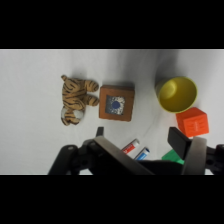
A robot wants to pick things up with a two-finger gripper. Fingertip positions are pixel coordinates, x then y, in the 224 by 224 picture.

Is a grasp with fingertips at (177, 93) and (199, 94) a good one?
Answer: Yes

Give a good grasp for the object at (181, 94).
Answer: [[151, 96], [161, 94]]

